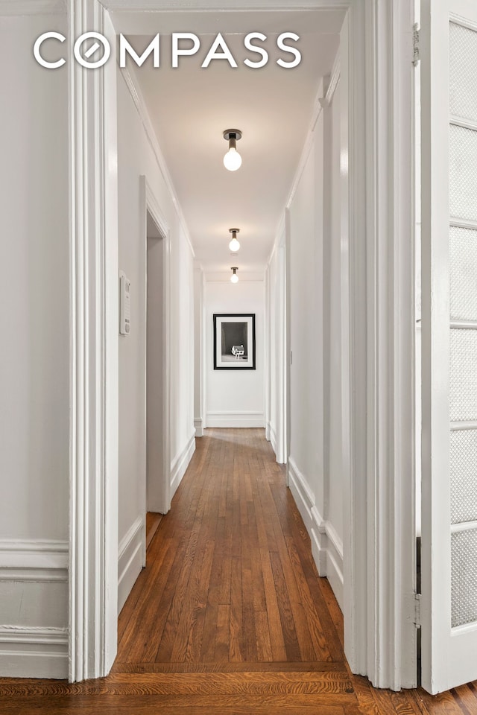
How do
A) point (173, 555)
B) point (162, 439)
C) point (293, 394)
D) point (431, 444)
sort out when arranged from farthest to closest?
point (293, 394) → point (162, 439) → point (173, 555) → point (431, 444)

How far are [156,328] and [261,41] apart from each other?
1.84 m

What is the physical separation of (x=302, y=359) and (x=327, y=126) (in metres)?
1.54

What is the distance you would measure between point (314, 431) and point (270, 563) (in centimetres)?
78

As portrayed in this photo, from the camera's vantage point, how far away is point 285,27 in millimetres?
1763

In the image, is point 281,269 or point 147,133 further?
point 281,269

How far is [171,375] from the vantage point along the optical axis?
12.7 feet

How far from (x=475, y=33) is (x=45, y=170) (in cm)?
150

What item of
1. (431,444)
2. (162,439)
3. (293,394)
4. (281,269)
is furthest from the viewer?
(281,269)

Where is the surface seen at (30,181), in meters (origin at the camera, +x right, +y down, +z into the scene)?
(-0.72, -0.61, 1.72)

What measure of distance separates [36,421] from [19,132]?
101 centimetres

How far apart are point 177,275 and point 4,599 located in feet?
10.4

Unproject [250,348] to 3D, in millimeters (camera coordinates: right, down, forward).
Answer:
(200, -140, 8039)

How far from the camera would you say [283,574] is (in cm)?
246

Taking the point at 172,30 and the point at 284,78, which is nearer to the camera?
the point at 172,30

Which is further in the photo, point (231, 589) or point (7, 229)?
point (231, 589)

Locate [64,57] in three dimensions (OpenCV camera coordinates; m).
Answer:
(-0.60, -1.04, 1.72)

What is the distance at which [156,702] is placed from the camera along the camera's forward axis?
1.54 meters

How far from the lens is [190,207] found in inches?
181

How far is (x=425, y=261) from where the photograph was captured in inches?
60.9

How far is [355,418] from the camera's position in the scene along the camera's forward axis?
167 centimetres

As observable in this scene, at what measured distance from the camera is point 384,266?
1581mm

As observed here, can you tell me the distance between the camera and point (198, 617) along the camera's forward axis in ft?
6.75
